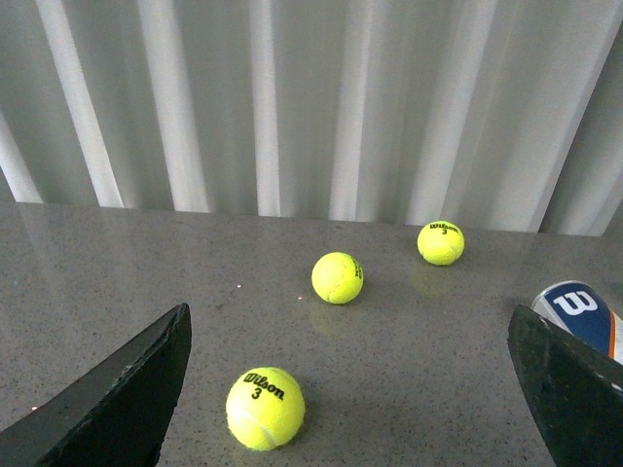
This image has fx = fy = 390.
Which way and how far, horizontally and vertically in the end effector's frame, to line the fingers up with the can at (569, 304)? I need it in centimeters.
Move 23.9 centimeters right and 16.8 centimeters down.
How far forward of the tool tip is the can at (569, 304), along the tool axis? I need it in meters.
It's 0.209 meters.
